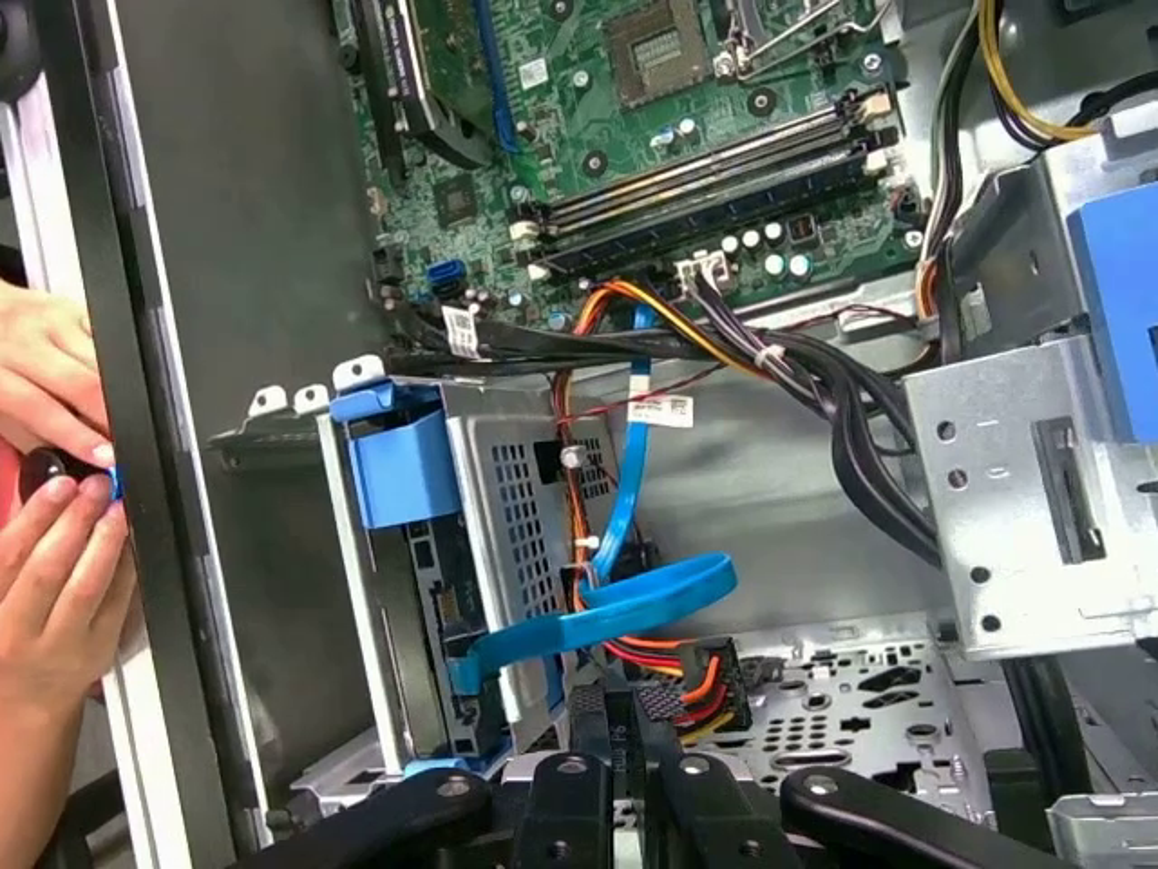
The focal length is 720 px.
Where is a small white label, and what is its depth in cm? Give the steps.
Location: (460, 324)
Edge pixels: (456, 309), (466, 357)
Apparent size = √((466 − 456)² + (357 − 309)²) = 49 px
Actual size ≈ 1.9 cm
Distance from the camera = focal length × actual size / apparent size = 720 × 1.9 / 49 = 27.9 cm
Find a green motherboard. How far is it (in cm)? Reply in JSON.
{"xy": [625, 89], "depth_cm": 31.6}
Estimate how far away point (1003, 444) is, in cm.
14.3
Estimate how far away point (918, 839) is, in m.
0.09
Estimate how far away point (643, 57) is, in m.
0.31
